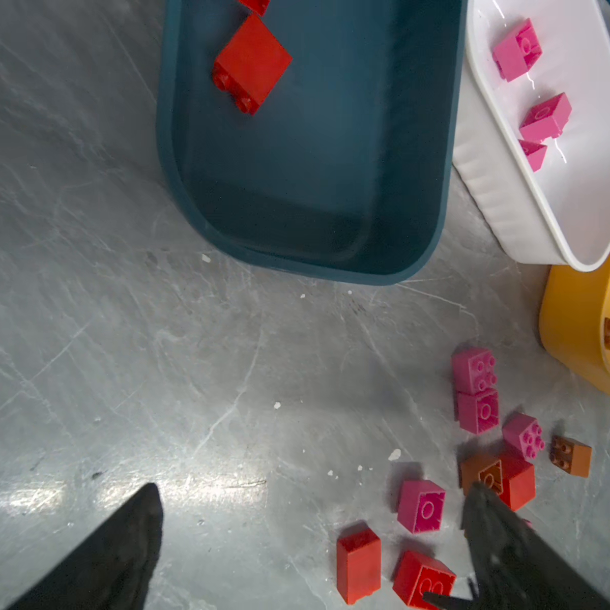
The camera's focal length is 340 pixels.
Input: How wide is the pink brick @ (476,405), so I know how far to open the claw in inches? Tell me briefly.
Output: Around 1.5 in across.
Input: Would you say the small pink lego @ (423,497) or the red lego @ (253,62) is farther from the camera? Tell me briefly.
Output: The small pink lego, by depth.
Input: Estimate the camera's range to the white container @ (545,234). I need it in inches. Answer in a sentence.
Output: That's 11.1 in.
